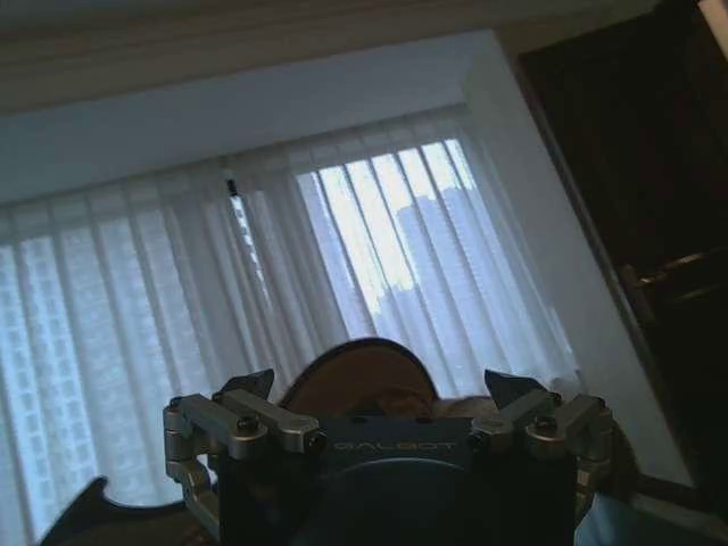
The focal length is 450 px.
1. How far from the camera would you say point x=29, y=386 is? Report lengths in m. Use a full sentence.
The distance from the camera to point x=29, y=386 is 2.15 m.
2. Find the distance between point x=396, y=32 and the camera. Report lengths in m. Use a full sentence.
In this image, the depth of point x=396, y=32 is roughly 1.93 m.
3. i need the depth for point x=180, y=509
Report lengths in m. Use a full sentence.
Relative to the camera, point x=180, y=509 sits at a depth of 1.58 m.
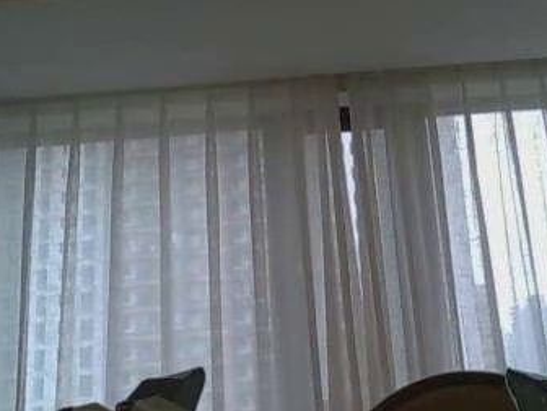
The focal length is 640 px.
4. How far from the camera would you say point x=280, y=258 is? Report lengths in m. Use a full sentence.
The distance from the camera to point x=280, y=258 is 2.54 m.
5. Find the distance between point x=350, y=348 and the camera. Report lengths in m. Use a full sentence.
In this image, the depth of point x=350, y=348 is roughly 2.42 m.
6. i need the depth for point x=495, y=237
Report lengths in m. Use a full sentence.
Relative to the camera, point x=495, y=237 sits at a depth of 2.49 m.
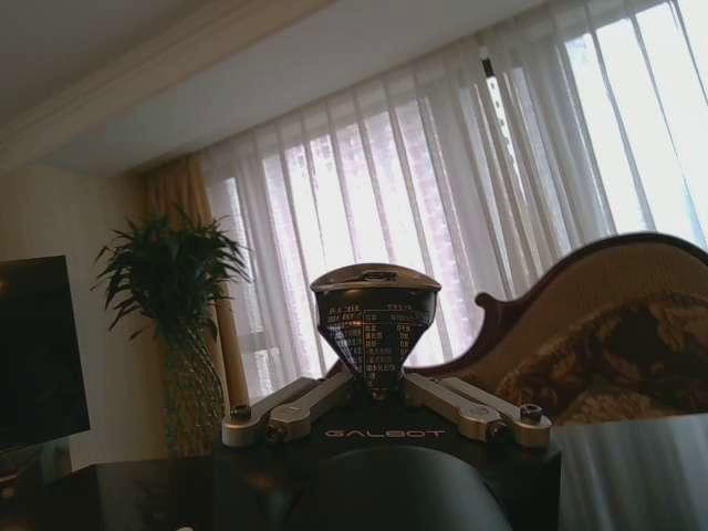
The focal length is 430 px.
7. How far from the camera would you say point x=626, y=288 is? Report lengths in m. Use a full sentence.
The distance from the camera to point x=626, y=288 is 1.48 m.
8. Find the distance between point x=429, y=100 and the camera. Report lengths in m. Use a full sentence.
In this image, the depth of point x=429, y=100 is roughly 2.46 m.
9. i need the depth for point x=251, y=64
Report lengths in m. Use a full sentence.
Relative to the camera, point x=251, y=64 sits at a depth of 2.00 m.
